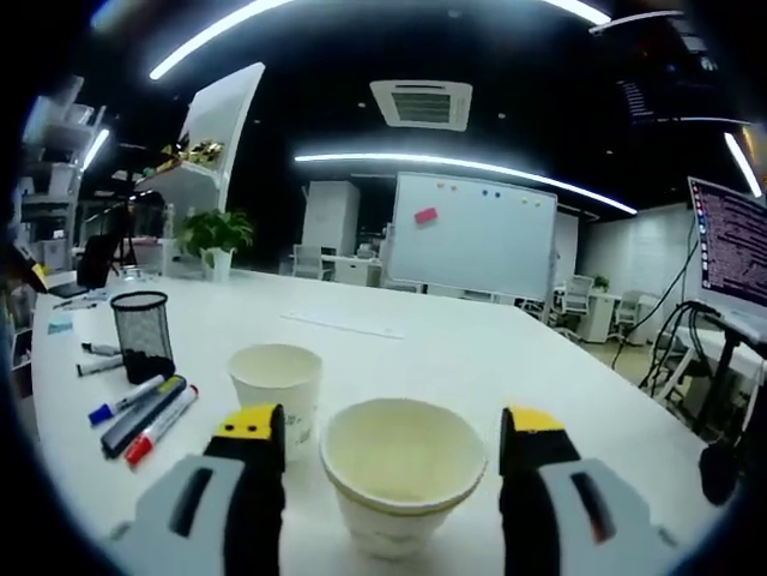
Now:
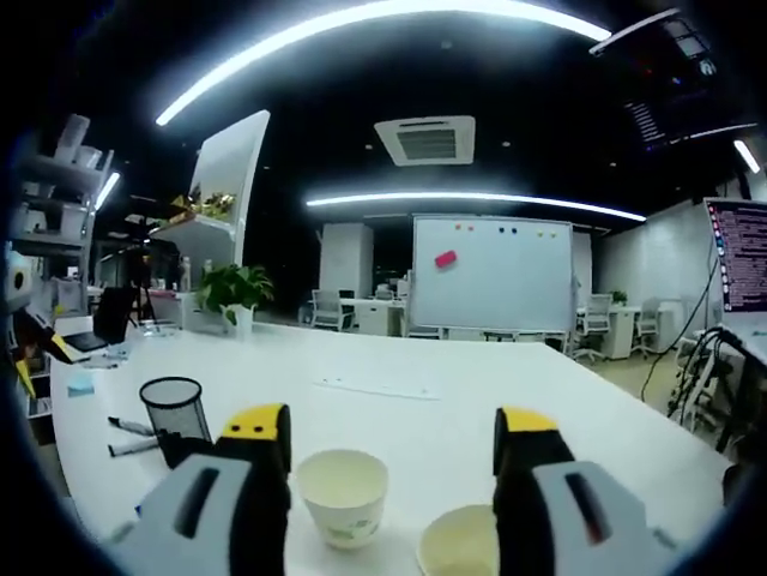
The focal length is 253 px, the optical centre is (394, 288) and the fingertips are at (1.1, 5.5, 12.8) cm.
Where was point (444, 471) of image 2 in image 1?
[398, 398]
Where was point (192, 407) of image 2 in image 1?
[156, 314]
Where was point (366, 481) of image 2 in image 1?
[299, 370]
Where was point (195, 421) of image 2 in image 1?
[157, 330]
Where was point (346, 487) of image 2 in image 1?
[278, 373]
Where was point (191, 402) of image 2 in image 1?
[155, 307]
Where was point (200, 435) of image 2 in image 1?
[162, 349]
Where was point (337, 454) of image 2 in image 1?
[279, 348]
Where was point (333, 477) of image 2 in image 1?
[269, 365]
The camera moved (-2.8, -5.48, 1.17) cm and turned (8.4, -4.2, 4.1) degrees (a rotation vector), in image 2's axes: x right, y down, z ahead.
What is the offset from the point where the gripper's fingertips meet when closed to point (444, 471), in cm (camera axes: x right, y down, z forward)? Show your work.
In image 1: (398, 398)
Lens distortion: too large to triangulate
Depth ≈ 24.8 cm
Right of the camera ≈ 6.1 cm
Down from the camera ≈ 22.5 cm
Offset = (right, down, depth) - fingertips = (6.1, 22.5, 24.8) - (1.1, 5.5, 12.8) = (5.0, 17.0, 12.0) cm
Would closing now pinch that exact spot? no
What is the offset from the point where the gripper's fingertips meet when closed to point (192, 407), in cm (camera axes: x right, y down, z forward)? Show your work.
In image 1: (156, 314)
Lens distortion: too large to triangulate
Depth ≈ 18.3 cm
Right of the camera ≈ -21.7 cm
Down from the camera ≈ 12.8 cm
Offset = (right, down, depth) - fingertips = (-21.7, 12.8, 18.3) - (1.1, 5.5, 12.8) = (-22.8, 7.3, 5.5) cm
Would closing now pinch that exact spot? no
